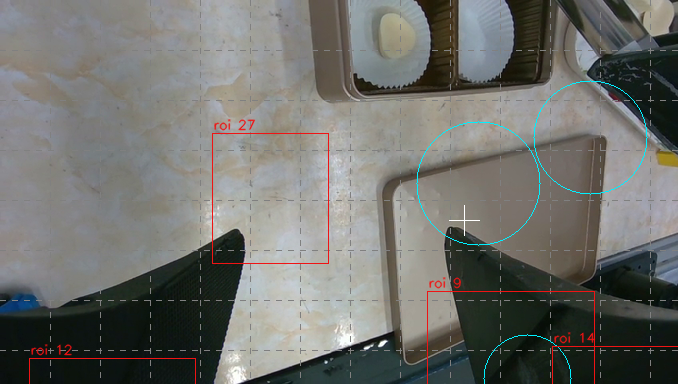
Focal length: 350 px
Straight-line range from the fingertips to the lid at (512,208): 13 inches.
